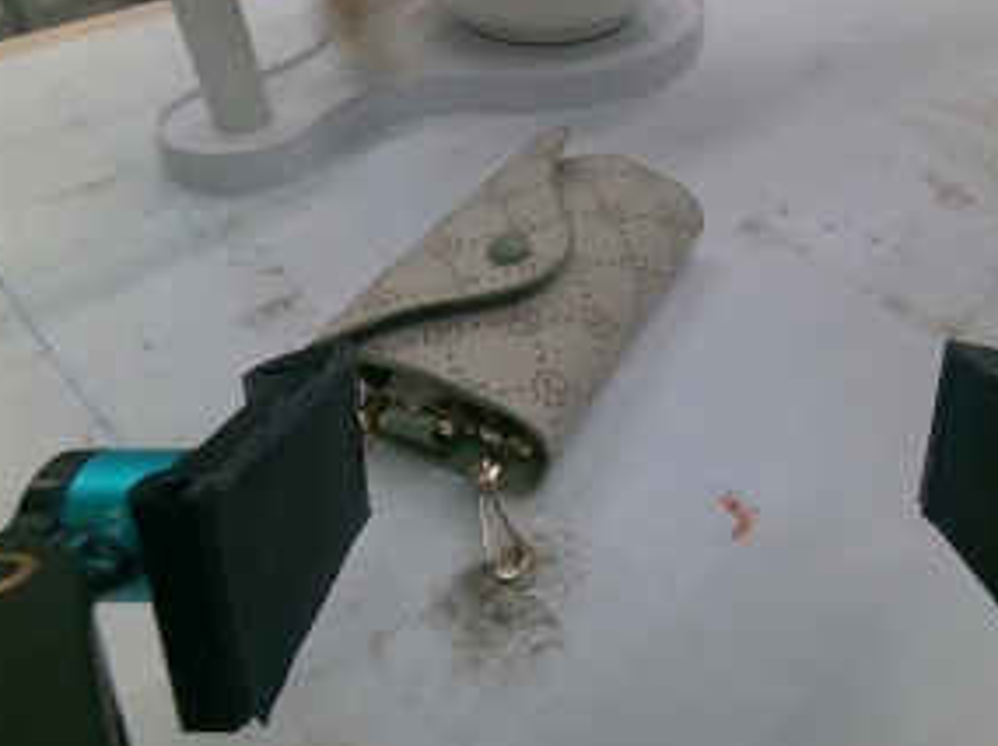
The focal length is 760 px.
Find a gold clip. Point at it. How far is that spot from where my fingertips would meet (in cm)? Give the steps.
Where the fingertips would meet: at (642, 428), depth ≈ 11.4 cm
Gold clip: at (509, 565), depth ≈ 16.0 cm
Forward = object depth - fingertip depth = 16.0 - 11.4 = 4.6 cm
Right of the fingertips ≈ -2.4 cm
Down from the fingertips ≈ 3.2 cm
Distance = √(forward² + right² + down²) = √(4.6² + (-2.4)² + 3.2²) = 6.1 cm
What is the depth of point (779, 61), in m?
0.332
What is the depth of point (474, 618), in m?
0.153
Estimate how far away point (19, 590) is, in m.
0.061
